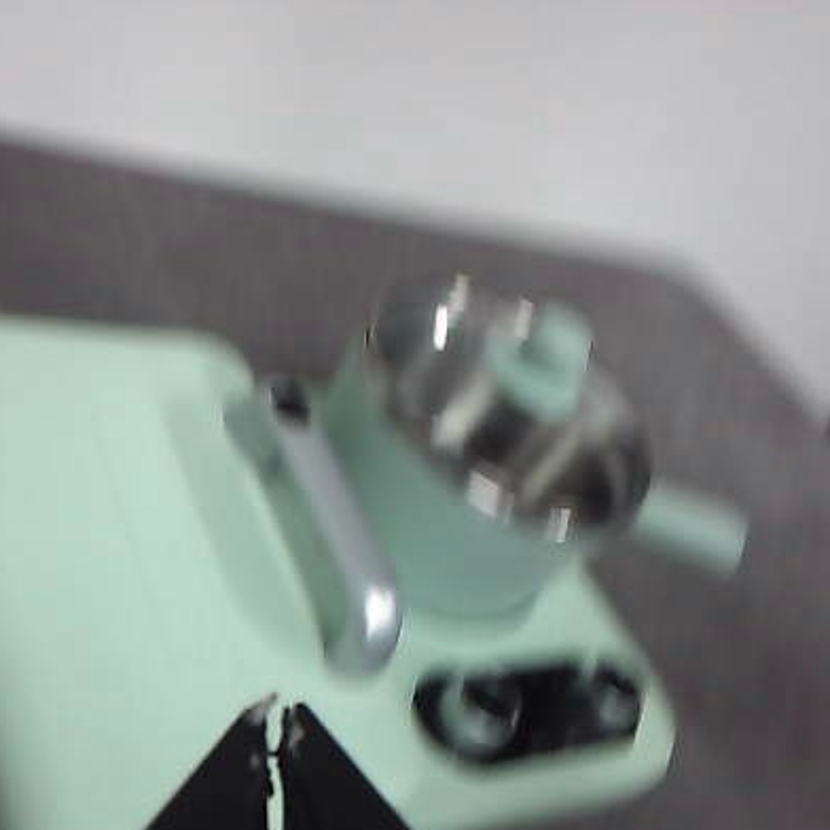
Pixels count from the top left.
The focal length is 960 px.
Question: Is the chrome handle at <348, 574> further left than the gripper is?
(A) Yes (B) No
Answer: B

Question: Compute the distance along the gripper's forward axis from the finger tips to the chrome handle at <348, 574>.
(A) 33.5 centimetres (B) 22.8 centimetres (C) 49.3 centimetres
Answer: B

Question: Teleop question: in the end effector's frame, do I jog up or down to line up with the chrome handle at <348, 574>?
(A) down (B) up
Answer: A

